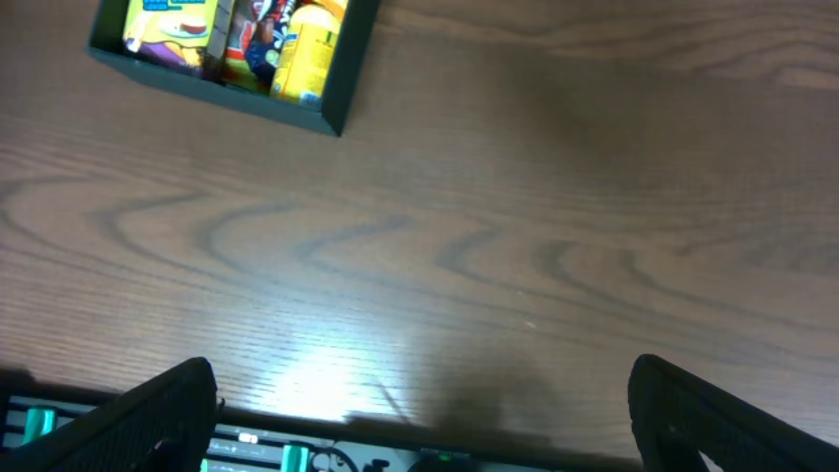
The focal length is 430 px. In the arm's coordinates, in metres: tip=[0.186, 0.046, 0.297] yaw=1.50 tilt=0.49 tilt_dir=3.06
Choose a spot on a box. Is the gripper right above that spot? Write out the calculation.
Box: pixel (324, 119)
Going straight down, the gripper lands at: (416, 290)
Gap right in the picture ≈ -0.076 m
Gap up in the picture ≈ 0.145 m
Picture right, in the arm's axes = (cos(yaw), sin(yaw)) = (cos(1.50), sin(1.50)) = (0.071, 0.997)
Picture up, in the arm's axes = (-sin(yaw), cos(yaw)) = (-0.997, 0.071)
Move = gap right × picture right + gap up × picture up = -0.076 × (0.071, 0.997) + 0.145 × (-0.997, 0.071) = (-0.150, -0.065) m
Target = tip + move = (0.186, 0.046) + (-0.150, -0.065) = (0.036, -0.019) m
Distance to move = √((-0.150)² + (-0.065)²) = 0.163 m
Lined up (within 0.02 m)? 0.163 ≥ 0.02, so no
